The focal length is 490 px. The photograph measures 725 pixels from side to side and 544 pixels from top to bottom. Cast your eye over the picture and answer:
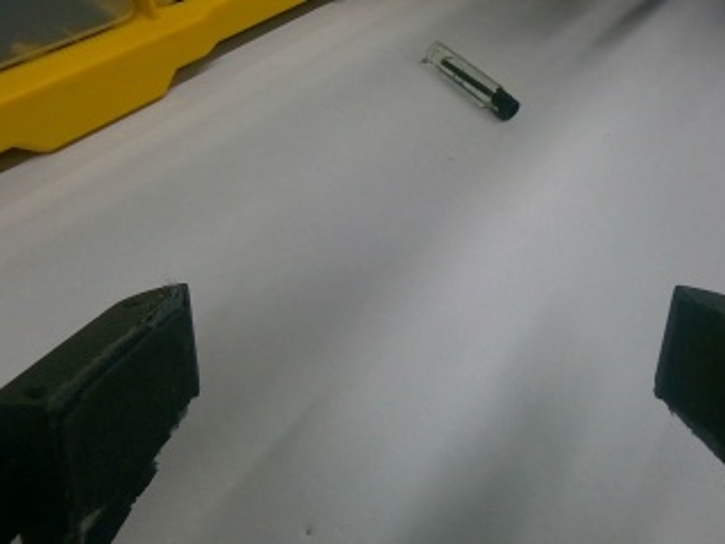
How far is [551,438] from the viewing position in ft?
0.419

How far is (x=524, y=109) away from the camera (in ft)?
0.691

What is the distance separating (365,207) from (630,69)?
0.539 feet

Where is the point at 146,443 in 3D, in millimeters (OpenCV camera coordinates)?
(-32, 25, 74)

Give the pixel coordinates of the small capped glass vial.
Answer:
(474, 80)

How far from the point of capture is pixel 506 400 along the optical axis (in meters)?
0.133

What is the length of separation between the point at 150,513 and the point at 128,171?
0.381 feet

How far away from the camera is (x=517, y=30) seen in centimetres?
24.9

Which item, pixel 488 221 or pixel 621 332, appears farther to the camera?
pixel 488 221

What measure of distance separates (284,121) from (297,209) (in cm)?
4.8

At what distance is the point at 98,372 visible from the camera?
64mm

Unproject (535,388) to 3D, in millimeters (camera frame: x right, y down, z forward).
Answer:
(49, 33, 136)

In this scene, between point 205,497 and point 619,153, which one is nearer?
point 205,497

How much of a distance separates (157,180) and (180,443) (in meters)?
0.094

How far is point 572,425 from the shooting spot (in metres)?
0.130

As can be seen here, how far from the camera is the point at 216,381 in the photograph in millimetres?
133

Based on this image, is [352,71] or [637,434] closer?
[637,434]

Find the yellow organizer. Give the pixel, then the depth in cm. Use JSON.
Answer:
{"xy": [73, 78], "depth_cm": 17.0}

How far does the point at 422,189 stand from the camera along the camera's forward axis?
0.179 meters
